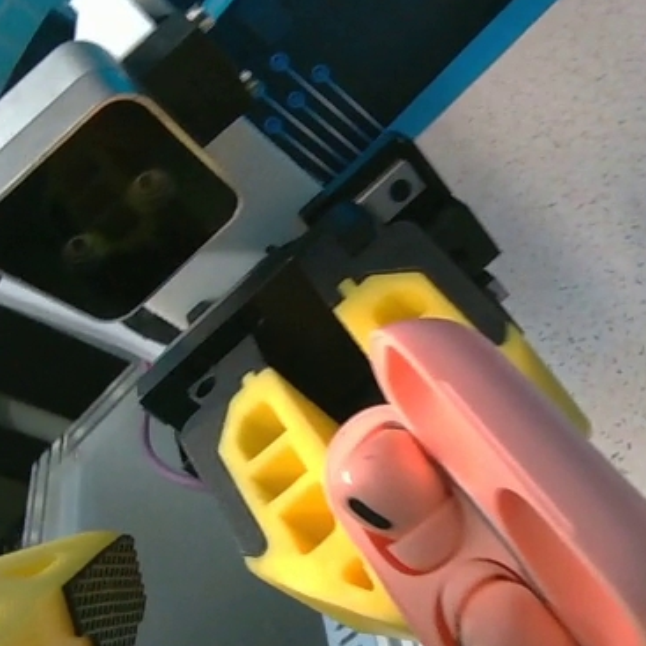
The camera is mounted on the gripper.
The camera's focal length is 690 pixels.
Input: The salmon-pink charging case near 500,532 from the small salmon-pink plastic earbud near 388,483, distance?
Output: 18 mm.
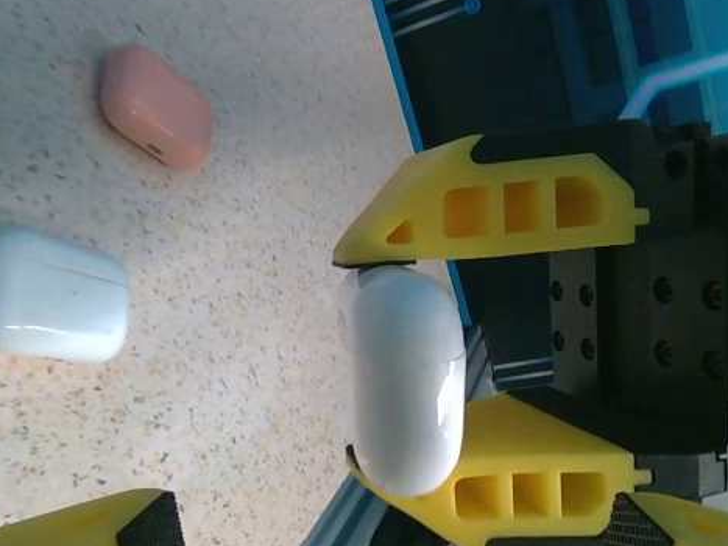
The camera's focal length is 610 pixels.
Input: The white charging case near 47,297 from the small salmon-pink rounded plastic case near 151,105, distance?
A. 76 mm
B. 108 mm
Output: B
